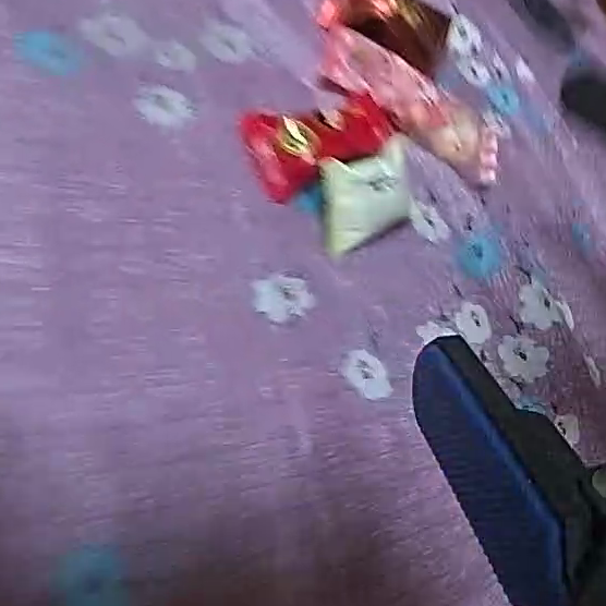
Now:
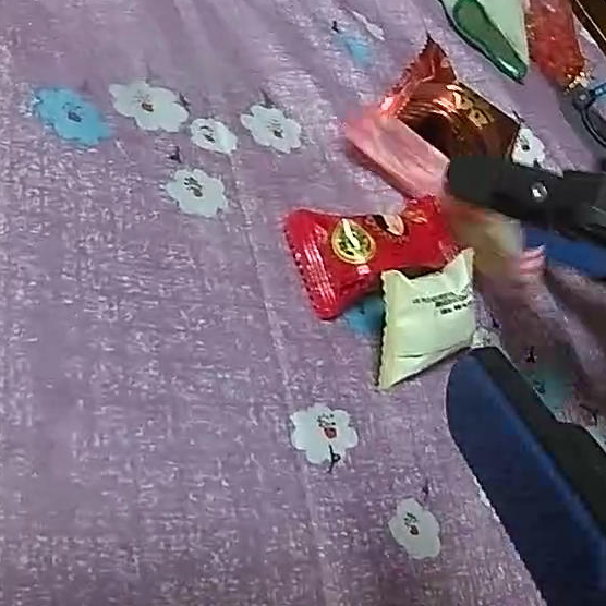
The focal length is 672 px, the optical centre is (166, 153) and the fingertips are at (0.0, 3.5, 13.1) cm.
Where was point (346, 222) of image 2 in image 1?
[288, 121]
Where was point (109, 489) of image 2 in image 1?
[113, 355]
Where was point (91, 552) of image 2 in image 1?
[102, 408]
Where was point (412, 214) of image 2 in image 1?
[350, 108]
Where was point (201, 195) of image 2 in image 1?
[167, 108]
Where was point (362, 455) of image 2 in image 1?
[317, 313]
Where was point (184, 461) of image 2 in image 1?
[171, 327]
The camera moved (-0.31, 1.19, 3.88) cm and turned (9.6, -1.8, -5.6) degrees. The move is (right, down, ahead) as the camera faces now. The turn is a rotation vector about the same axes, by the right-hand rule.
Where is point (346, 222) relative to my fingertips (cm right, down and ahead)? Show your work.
In image 1: (288, 121)
Lens distortion: small
Without the rotation = (288, 121) rotated by (-9.6, 1.8, 5.6) degrees = (308, 247)
Shift in x = 308 - 346 = -38 px
Pixels from centre = 308 - 166 = 142 px
Depth = (focal length * move right - pixels from centre * move ahead) / shift = (672 * (-0.31) - 142 * 3.88) / (-38) = (-208.32 - 550.96) / (-38) = -759.28 / (-38) = 20.0 cm
Right of the camera ~ 5.5 cm
Down from the camera ~ 2.1 cm
From the fingertips = (right, down, depth) - fingertips = (5.5, 2.1, 20.0) - (0.0, 3.5, 13.1) = (5.5, -1.4, 6.9) cm
Between the fingers? no
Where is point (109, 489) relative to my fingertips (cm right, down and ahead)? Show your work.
In image 1: (113, 355)
Lens distortion: too large to triangulate
Estimated depth ~ 13.1 cm
Right of the camera ~ -1.2 cm
Down from the camera ~ 7.2 cm
From the fingertips = (right, down, depth) - fingertips = (-1.2, 7.2, 13.1) - (0.0, 3.5, 13.1) = (-1.2, 3.7, 0.0) cm
Between the fingers? no
